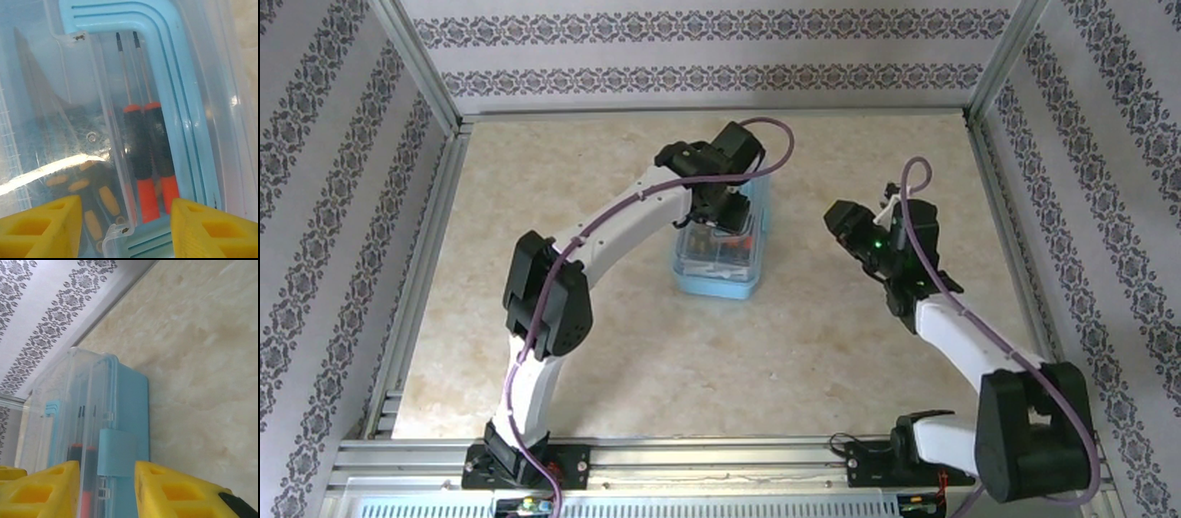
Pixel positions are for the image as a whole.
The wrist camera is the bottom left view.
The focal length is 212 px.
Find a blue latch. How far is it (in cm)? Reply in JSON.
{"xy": [119, 451], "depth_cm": 22.2}
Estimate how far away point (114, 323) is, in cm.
44.6
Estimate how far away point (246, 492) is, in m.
0.182
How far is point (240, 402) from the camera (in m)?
0.207
